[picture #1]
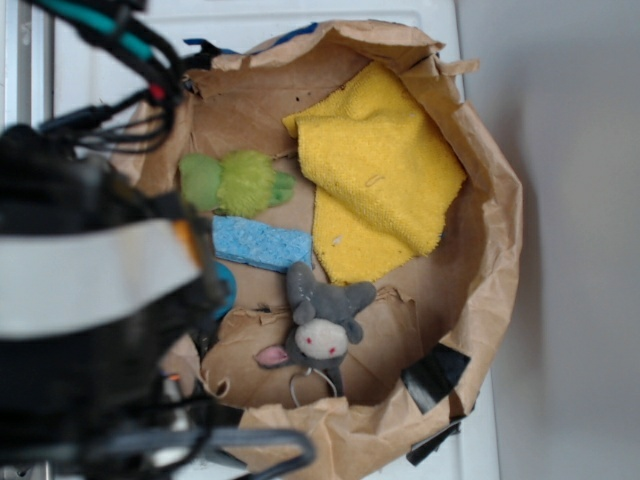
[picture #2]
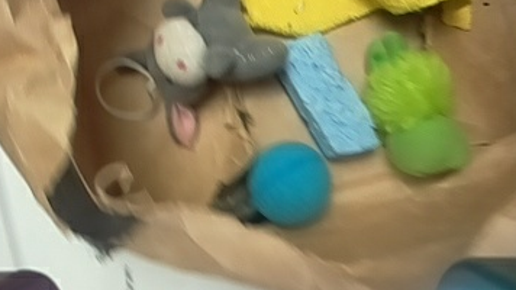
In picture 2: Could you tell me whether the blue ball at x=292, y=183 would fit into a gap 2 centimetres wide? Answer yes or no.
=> No.
